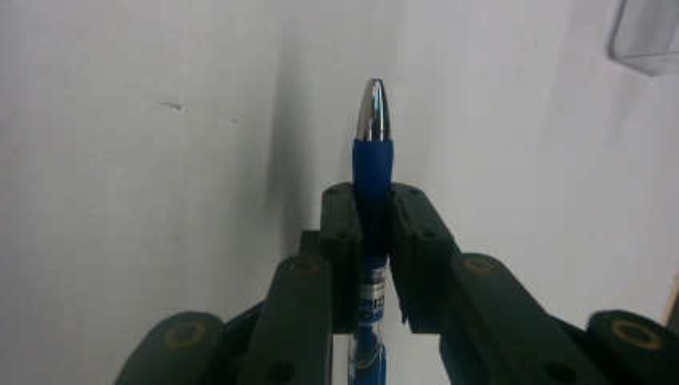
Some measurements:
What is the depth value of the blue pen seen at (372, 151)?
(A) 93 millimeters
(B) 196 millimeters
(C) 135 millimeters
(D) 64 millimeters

A

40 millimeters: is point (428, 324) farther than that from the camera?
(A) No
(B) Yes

B

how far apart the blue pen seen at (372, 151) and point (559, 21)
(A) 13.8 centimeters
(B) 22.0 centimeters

A

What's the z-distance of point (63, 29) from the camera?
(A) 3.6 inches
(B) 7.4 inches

A

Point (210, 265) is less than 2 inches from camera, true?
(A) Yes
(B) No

B

